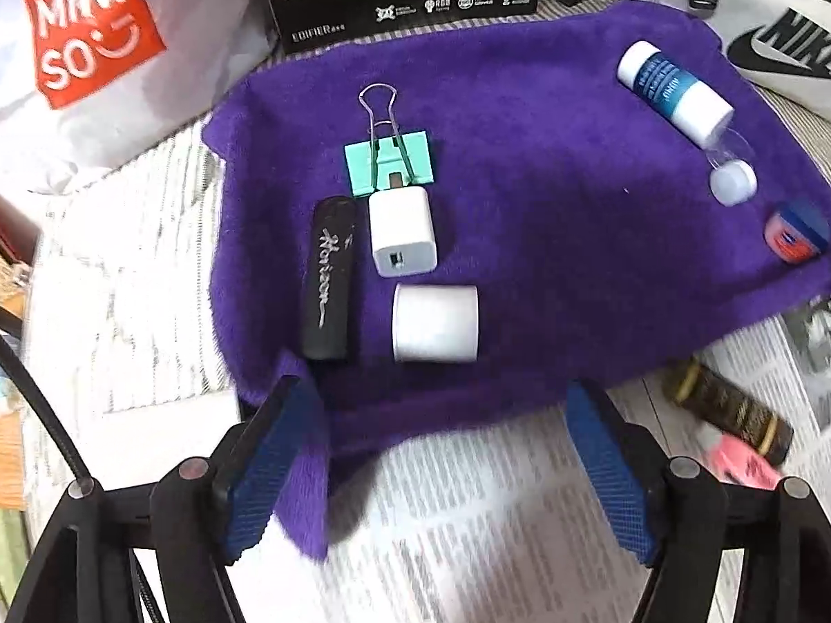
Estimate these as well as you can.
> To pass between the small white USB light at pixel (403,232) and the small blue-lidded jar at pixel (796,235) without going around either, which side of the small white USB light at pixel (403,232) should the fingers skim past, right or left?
right
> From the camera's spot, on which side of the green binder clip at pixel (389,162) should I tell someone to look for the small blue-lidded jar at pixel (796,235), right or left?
right
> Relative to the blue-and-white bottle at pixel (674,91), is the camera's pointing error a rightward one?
no
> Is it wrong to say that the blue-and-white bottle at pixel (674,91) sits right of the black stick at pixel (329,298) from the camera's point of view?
no
